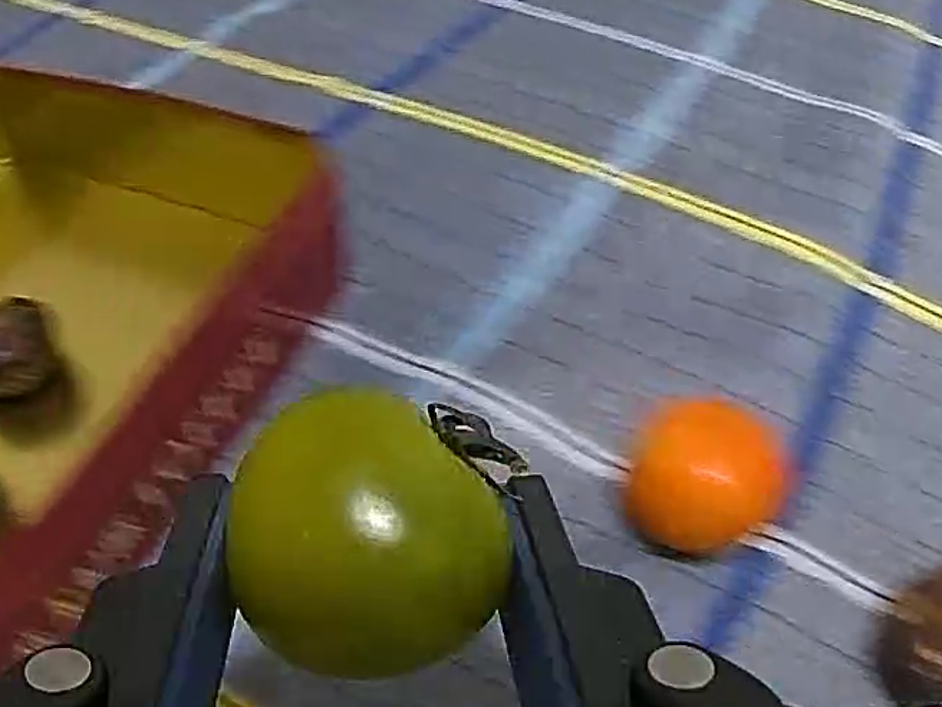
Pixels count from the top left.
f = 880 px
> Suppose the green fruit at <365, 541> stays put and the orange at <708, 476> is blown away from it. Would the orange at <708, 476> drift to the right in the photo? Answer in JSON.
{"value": "yes"}
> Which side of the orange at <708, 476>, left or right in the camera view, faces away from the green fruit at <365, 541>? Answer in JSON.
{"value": "right"}
